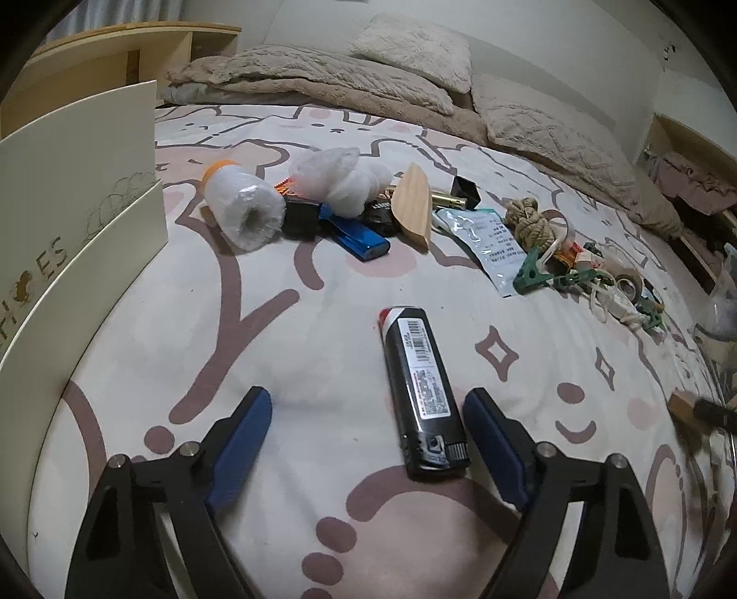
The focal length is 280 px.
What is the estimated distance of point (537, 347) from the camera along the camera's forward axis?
147mm

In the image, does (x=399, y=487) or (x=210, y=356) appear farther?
(x=210, y=356)

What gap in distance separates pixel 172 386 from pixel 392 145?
16.84 inches

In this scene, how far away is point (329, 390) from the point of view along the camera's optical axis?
0.110 meters

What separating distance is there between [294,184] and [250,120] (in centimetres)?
39.4

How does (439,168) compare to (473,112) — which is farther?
(473,112)

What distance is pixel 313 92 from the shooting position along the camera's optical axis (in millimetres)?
527

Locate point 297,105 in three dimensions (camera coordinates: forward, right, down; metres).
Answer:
(0.546, -0.168, -0.522)

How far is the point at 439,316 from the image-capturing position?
0.495 ft

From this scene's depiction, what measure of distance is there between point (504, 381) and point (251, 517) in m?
0.125

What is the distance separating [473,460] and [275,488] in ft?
0.250

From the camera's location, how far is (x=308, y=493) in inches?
3.17

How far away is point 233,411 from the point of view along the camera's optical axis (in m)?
0.095

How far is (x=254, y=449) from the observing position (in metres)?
0.084

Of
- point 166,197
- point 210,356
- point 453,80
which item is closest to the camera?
point 210,356

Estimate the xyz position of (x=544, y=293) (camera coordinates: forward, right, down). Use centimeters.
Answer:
(18.9, 14.1, -1.8)

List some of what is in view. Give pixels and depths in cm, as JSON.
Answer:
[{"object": "black lighter", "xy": [421, 392], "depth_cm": 10.7}, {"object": "bedsheet", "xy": [285, 350], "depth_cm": 11.9}]

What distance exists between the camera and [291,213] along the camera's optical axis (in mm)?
171
